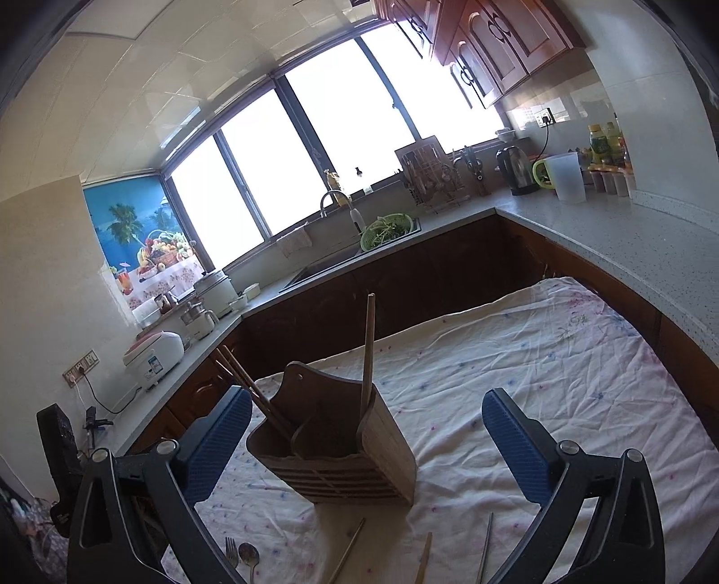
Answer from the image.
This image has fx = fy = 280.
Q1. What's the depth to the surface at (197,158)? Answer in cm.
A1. ~180 cm.

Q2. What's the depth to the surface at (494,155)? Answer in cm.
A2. ~130 cm.

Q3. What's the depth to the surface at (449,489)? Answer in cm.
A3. ~25 cm.

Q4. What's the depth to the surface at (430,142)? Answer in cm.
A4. ~134 cm.

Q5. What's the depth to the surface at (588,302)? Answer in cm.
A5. ~36 cm.

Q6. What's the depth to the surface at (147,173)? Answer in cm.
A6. ~164 cm.

